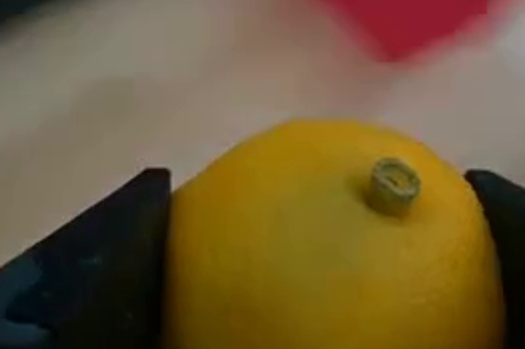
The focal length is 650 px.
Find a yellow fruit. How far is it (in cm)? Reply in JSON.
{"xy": [335, 277], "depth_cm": 7.9}
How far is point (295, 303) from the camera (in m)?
0.08
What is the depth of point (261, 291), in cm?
7.9
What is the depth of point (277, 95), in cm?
32.6
